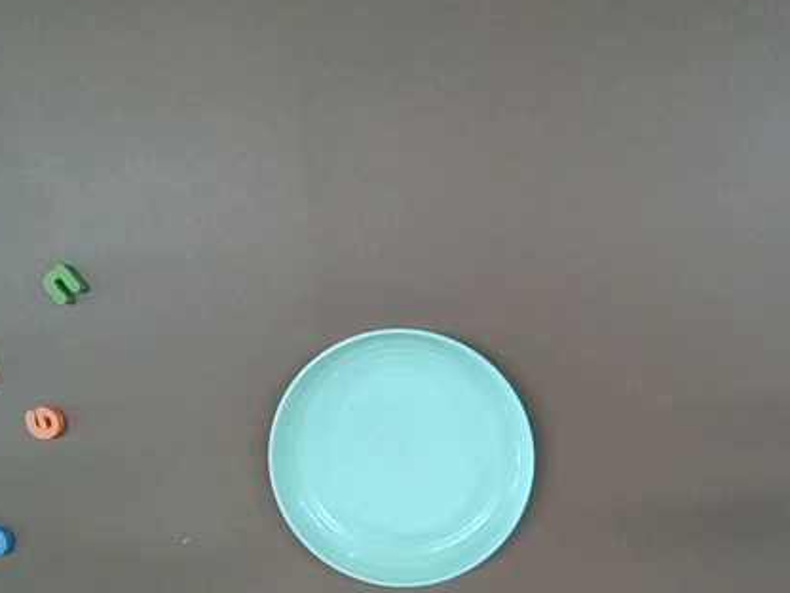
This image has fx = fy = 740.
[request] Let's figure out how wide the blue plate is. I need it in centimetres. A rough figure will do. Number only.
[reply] 20
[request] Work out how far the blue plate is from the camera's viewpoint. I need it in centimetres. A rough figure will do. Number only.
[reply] 57
